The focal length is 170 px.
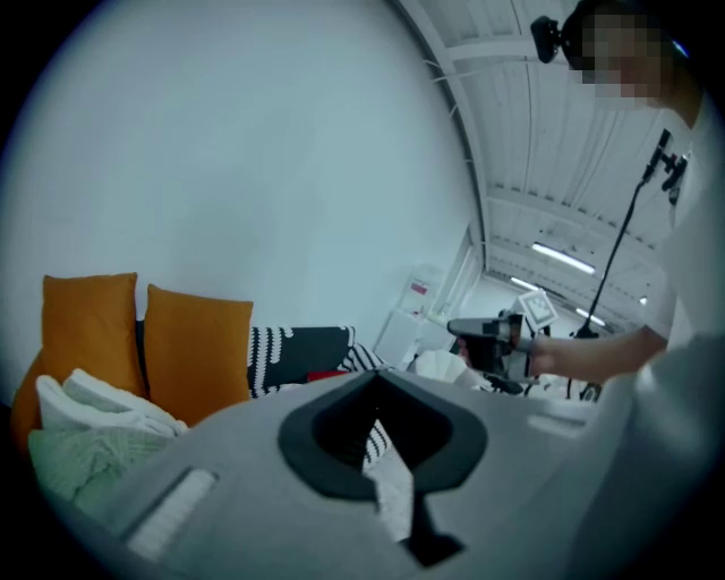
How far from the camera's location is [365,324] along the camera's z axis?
4.545 ft

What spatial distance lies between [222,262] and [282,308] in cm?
36.2

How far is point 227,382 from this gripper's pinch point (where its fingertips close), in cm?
68.4

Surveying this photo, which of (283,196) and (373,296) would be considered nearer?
(283,196)

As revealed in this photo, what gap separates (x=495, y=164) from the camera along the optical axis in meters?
1.56

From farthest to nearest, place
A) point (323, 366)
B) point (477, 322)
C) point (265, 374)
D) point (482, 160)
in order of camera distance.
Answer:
1. point (482, 160)
2. point (323, 366)
3. point (265, 374)
4. point (477, 322)

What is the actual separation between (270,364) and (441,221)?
76.65 inches

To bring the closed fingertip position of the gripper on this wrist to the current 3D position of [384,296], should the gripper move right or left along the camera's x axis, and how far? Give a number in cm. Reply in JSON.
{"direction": "right", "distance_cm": 14.9}

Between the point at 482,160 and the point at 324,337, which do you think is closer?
the point at 324,337

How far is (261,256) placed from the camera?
2.126 ft

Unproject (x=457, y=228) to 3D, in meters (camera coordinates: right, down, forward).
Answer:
(1.236, -0.830, 2.089)

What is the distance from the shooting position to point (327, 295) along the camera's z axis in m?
1.00

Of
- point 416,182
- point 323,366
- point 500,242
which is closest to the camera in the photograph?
point 323,366

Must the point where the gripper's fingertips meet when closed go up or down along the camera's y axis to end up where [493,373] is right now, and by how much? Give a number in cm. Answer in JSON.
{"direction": "down", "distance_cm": 9.4}

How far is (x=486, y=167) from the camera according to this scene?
169.1 cm

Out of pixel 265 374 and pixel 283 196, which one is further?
pixel 265 374

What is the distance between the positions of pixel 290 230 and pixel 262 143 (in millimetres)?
376

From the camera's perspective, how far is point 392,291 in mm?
1490

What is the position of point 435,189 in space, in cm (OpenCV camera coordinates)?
(64.3, -92.2, 138.7)

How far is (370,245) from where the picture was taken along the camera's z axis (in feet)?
3.61

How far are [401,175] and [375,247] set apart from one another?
0.54m

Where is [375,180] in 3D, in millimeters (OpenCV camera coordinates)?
(56, -643, 909)

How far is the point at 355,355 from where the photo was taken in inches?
45.47

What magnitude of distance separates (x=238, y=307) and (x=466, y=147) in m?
2.64

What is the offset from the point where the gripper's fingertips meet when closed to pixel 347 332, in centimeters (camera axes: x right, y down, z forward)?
(-14.0, 25.2, 106.9)

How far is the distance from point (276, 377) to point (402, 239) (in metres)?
1.27

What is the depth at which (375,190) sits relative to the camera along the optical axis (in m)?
0.94
